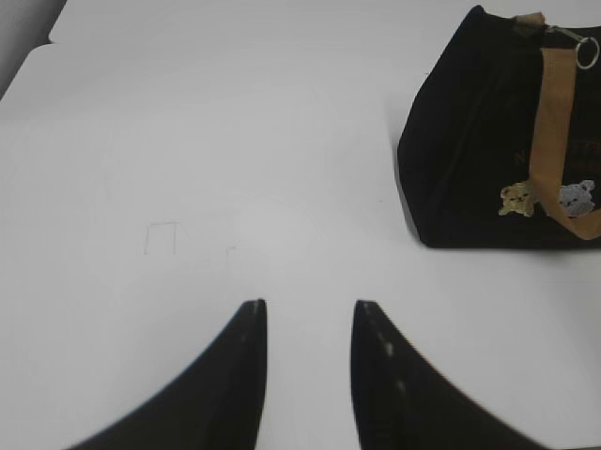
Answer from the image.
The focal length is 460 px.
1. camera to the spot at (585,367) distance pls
About 367 millimetres from the camera.
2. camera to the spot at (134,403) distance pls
About 341 millimetres from the camera.
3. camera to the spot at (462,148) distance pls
About 359 millimetres from the camera.
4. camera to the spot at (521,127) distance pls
About 341 millimetres from the camera.
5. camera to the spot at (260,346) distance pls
About 103 millimetres from the camera.
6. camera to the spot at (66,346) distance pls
About 367 millimetres from the camera.
